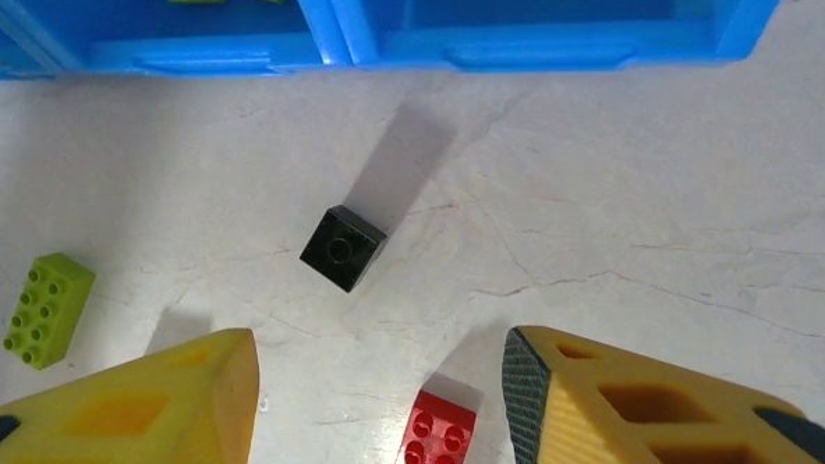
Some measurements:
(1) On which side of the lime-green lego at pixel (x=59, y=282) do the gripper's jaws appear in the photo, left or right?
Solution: right
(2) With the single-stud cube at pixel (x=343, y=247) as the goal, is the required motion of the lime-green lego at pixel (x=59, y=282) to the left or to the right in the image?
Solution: right
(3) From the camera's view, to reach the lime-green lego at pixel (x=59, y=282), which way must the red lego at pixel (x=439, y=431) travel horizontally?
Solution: left
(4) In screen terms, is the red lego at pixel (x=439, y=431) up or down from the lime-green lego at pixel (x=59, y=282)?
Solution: down
